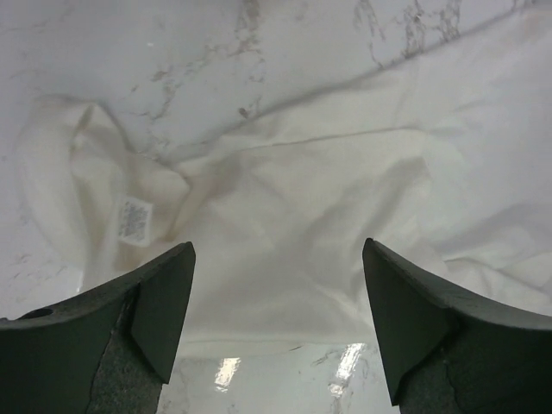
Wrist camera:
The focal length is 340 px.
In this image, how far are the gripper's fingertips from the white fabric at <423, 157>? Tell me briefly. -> The distance separating the white fabric at <423, 157> from the fingertips is 24 centimeters.
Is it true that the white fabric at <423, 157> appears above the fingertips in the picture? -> Yes.
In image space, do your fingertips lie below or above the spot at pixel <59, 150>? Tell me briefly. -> The fingertips appear below the spot at pixel <59, 150> in the picture.
